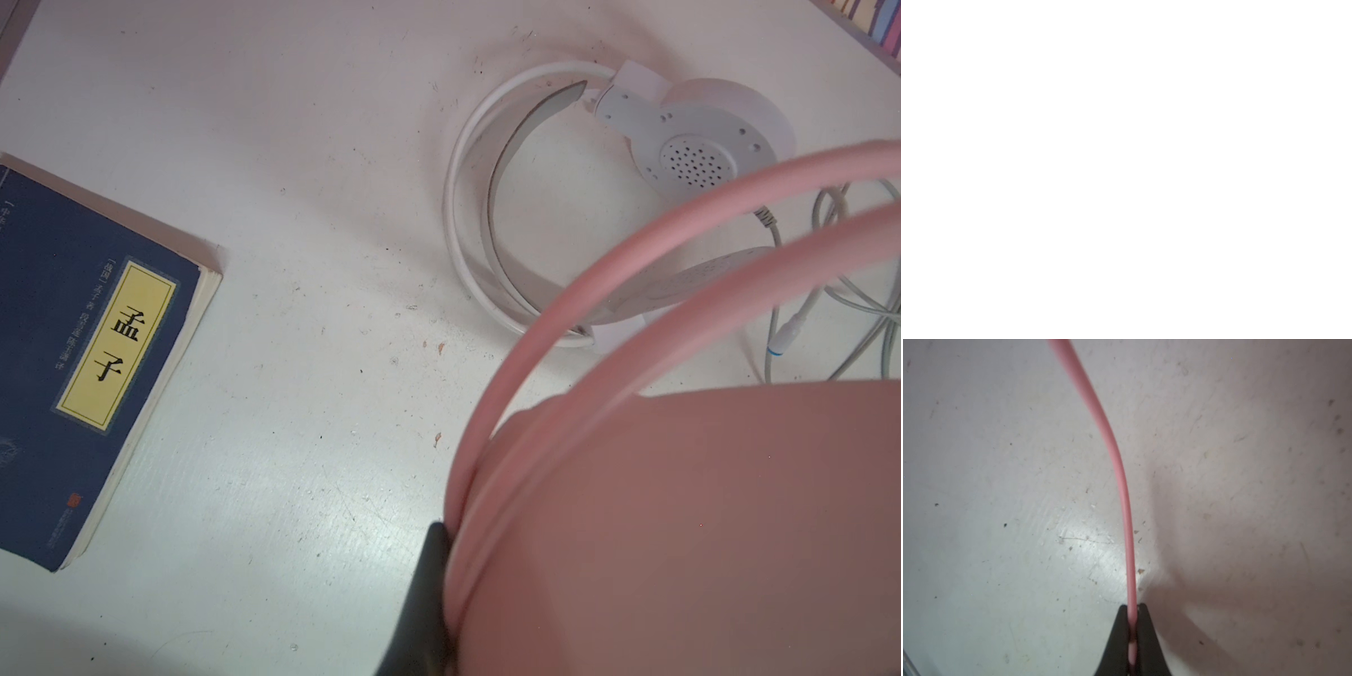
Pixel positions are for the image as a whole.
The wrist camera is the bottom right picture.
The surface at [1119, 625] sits 7.7 cm from the camera.
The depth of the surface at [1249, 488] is 8.5 cm.
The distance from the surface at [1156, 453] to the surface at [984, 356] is 15.1 cm.
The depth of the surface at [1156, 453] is 9.9 cm.
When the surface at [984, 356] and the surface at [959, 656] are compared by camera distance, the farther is the surface at [959, 656].
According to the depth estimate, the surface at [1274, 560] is 8.2 cm from the camera.
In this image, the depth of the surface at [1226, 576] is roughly 8.9 cm.
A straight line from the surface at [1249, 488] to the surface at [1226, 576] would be 4.0 cm long.
